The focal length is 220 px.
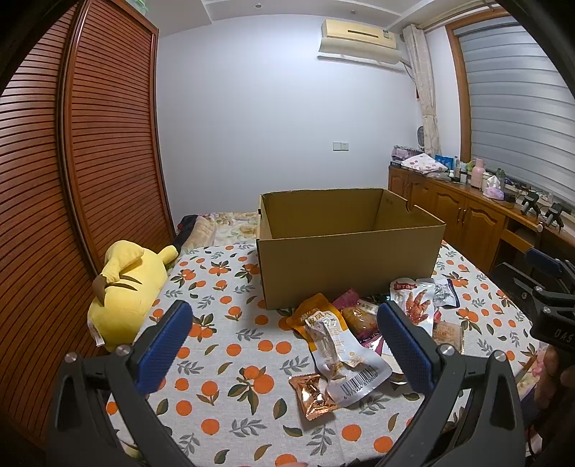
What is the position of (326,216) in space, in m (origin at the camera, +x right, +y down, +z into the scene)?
(0.096, -0.053, 0.512)

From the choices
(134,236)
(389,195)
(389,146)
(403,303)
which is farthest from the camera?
(389,146)

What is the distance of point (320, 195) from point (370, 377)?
0.392 meters

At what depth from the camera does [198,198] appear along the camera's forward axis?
84.11 inches

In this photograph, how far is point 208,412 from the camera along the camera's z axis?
172mm

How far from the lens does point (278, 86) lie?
5.714 feet

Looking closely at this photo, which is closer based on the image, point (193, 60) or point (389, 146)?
point (193, 60)

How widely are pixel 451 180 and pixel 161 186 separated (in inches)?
84.44

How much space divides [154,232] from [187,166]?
119.2 cm

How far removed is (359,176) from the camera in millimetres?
2219

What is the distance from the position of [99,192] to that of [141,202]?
0.333m

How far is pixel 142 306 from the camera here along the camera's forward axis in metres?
0.443

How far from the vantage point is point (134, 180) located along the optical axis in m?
0.850

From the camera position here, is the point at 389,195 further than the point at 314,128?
No

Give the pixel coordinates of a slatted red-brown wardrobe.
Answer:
[90,151]

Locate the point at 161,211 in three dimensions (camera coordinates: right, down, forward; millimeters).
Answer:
(-726, -161, 1144)

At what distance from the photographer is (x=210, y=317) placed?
0.313m

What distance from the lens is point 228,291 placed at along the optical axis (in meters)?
0.370
